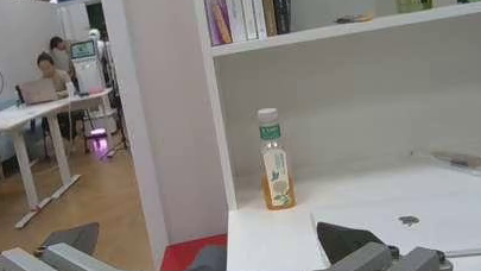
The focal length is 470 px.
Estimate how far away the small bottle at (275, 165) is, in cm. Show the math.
Physical size ~ 20.1 cm
Edge pixels: (270, 109), (280, 208)
Size in the image = sqrt((280 - 270)**2 + (208 - 109)**2) = 100 px
Distance from the camera = focal length * physical size / size in the image = 470 * 20.1 / 100 = 94.5 cm
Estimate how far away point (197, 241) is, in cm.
125.1
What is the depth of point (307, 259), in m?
0.735
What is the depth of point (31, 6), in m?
6.540
